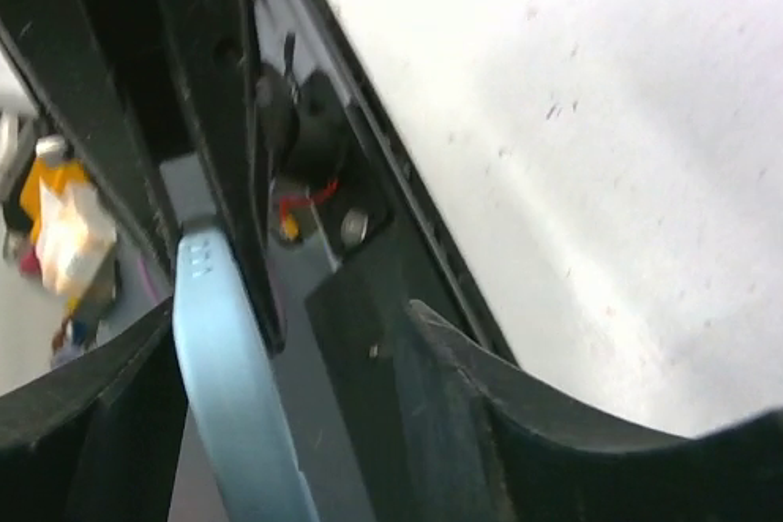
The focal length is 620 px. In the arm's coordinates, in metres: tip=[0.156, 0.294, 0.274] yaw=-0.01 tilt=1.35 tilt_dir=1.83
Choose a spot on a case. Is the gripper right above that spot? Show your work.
Case: pixel (232, 440)
Spot straight below the gripper: (295, 309)
Gap right in the image ≈ 0.032 m, ignoring height (the point only appears left of the landing spot because of the viewpoint)
Gap up in the image ≈ -0.033 m
Image right, in the arm's axes = (cos(yaw), sin(yaw)) = (cos(-0.01), sin(-0.01)) = (1.000, -0.010)
Image up, in the arm's axes = (-sin(yaw), cos(yaw)) = (0.010, 1.000)
Move = gap right × image right + gap up × image up = 0.032 × (1.000, -0.010) + (-0.033) × (0.010, 1.000) = (0.032, -0.033) m
Target = tip + move = (0.156, 0.294) + (0.032, -0.033) = (0.188, 0.261) m
Distance to move = √(0.032² + (-0.033)²) = 0.046 m
Lined up (within 0.02 m)? 0.046 ≥ 0.02, so no
